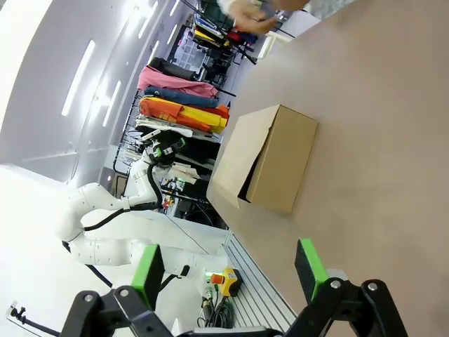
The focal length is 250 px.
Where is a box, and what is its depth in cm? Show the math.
Pixel: (261, 168)
Endpoints: (249, 201), (281, 105)
Size in pixels = √((281 − 249)² + (201 − 105)²) = 101 px
Actual size ≈ 17.8 cm
Distance = focal length × actual size ÷ size in pixels = 250 × 17.8 ÷ 101 = 44.1 cm
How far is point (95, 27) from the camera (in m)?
2.804
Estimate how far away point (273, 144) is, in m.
0.434
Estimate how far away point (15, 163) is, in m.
1.991
